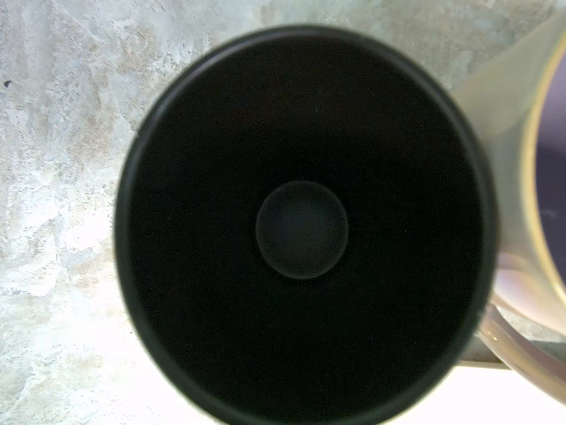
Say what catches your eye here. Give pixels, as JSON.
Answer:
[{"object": "mug", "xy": [302, 227]}]

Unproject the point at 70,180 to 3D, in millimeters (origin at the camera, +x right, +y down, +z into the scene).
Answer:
(-144, -20, 171)

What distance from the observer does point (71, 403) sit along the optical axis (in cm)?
17.3

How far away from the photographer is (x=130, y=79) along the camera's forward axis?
169 millimetres

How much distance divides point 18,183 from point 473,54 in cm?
31.8

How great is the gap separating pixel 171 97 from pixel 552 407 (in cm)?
27.9

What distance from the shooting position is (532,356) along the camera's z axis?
0.341ft

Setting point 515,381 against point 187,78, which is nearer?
point 187,78

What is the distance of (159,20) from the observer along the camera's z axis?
0.548ft

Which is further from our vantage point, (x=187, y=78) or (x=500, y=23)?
(x=500, y=23)

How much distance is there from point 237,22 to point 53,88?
5.14 inches

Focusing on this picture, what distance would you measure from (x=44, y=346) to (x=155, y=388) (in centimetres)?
8.2

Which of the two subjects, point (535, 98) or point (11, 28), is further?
point (11, 28)

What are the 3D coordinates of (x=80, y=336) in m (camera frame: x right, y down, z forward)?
(-0.140, 0.081, 0.172)

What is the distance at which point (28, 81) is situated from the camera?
6.78 inches

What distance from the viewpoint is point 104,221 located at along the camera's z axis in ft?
0.559

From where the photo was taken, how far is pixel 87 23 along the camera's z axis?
0.557 feet

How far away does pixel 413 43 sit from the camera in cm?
15.8
